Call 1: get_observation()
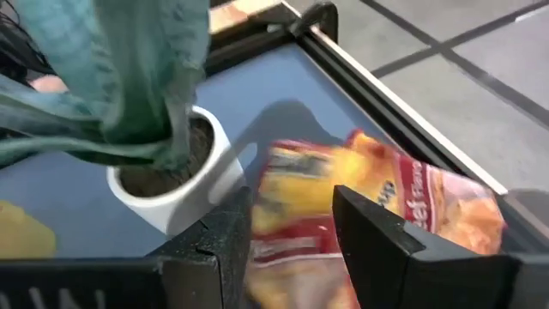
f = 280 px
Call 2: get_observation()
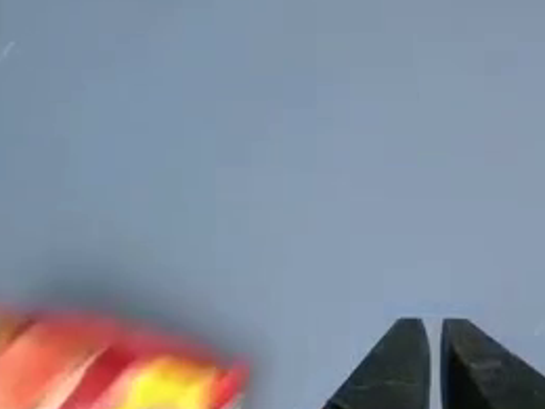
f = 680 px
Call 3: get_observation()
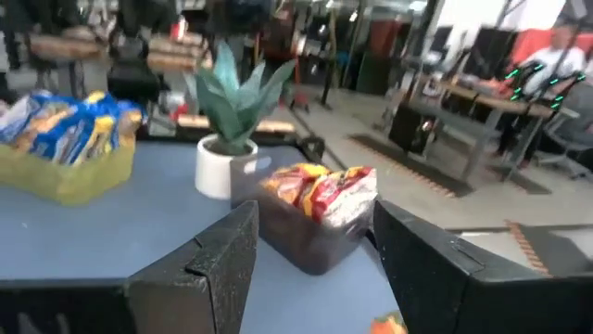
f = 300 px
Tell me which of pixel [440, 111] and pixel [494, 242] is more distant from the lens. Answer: pixel [440, 111]
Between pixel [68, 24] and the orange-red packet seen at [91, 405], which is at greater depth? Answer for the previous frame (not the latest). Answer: pixel [68, 24]
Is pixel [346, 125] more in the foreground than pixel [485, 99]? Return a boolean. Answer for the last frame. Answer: false
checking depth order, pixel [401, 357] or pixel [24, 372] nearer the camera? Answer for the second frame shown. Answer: pixel [401, 357]
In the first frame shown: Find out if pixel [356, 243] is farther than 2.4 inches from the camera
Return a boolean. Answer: true
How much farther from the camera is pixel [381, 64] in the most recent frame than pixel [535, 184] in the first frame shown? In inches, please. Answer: 160.2 inches
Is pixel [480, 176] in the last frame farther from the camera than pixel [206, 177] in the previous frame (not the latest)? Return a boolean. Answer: true
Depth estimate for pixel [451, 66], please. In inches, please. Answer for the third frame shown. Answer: 139.7 inches
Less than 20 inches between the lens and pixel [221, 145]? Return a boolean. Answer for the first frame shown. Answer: true
